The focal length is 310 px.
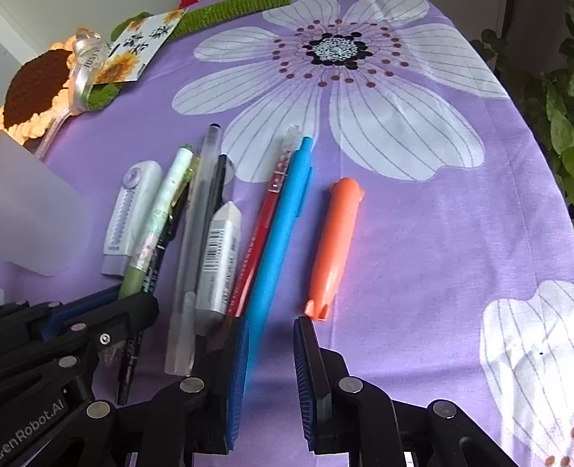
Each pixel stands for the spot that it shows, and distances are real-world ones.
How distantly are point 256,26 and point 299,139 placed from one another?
0.167m

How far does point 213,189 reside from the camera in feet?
0.529

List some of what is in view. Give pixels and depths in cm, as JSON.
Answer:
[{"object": "blue pen", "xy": [279, 223], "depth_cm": 14.4}, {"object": "orange marker", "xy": [335, 244], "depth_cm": 13.4}, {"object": "grey eraser", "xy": [219, 259], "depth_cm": 13.9}]

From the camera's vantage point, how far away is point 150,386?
135mm

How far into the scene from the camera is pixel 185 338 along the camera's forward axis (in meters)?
0.128

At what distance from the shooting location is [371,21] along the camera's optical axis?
0.695 feet

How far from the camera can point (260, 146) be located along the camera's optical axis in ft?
0.593

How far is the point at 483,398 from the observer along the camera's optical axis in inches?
3.83

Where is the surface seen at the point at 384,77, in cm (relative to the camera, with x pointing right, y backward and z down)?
(6.6, -18.2, -10.4)

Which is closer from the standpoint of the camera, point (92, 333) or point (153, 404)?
point (153, 404)

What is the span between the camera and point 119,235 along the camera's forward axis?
0.165m

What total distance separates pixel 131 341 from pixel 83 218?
10.9 cm

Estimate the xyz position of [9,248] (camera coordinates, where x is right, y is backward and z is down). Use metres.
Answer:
(-0.182, -0.144, 0.008)

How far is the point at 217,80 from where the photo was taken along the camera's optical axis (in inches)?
8.79

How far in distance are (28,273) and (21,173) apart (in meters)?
0.113

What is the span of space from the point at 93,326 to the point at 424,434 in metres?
0.128

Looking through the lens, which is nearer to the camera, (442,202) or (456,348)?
(456,348)

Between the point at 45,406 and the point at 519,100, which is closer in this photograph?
the point at 45,406
